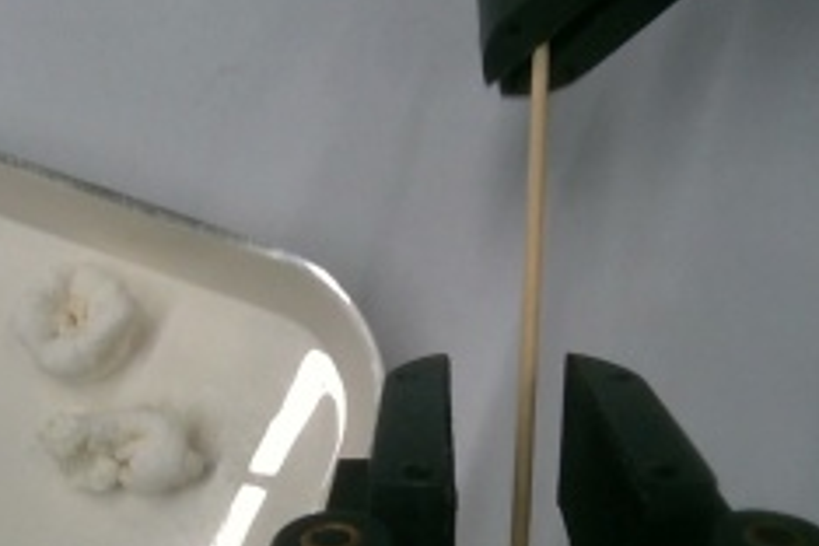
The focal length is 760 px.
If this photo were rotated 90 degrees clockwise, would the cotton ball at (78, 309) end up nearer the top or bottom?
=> Top.
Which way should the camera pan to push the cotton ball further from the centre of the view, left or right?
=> Right.
